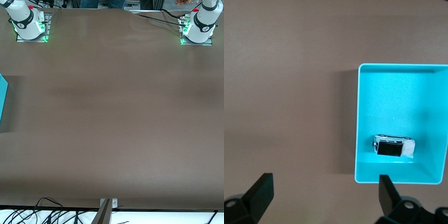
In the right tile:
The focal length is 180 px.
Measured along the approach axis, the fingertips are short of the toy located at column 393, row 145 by thirty-three centimetres.
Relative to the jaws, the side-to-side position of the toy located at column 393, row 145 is seventeen centimetres right.
